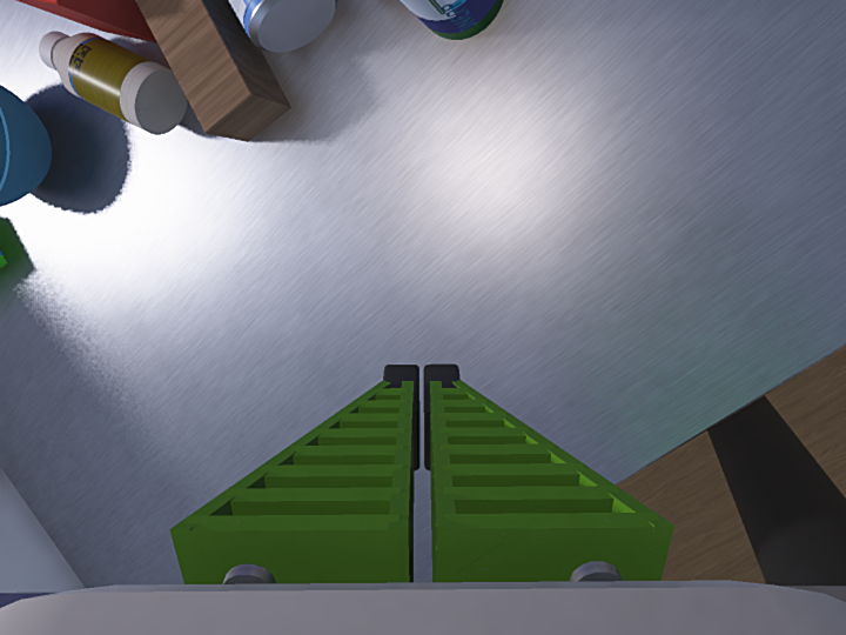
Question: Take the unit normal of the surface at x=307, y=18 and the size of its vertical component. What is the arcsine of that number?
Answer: 0 degrees

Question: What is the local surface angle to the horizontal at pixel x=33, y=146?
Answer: 72 degrees

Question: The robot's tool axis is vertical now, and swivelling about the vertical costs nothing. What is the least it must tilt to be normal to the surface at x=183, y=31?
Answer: 0 degrees

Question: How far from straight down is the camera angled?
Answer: 22 degrees

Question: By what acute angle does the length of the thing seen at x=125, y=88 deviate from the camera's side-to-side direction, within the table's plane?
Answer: 24 degrees

